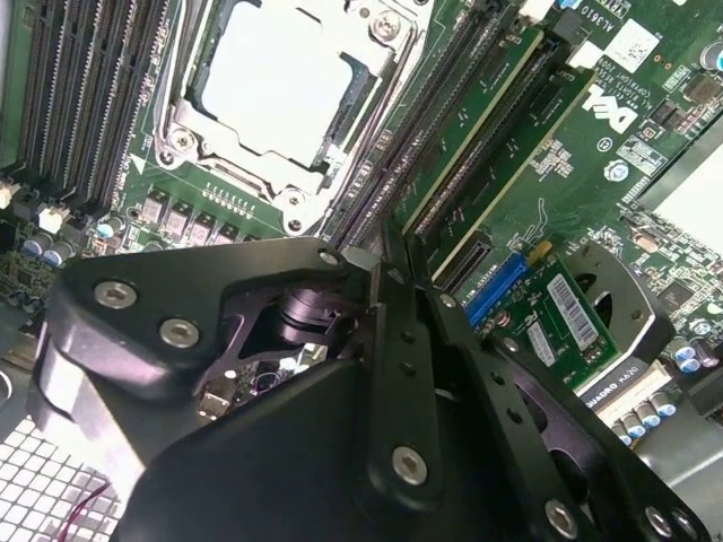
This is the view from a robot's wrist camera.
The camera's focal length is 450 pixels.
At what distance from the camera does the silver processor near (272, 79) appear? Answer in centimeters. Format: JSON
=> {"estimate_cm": 14.9}
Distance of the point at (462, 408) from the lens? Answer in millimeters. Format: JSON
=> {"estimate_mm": 93}
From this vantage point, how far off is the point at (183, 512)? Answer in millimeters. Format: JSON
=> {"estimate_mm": 52}
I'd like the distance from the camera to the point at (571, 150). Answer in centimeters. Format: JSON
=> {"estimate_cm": 16.1}
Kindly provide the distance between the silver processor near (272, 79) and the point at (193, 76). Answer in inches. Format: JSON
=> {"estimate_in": 1.1}
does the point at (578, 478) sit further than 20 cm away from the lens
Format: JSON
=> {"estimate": false}
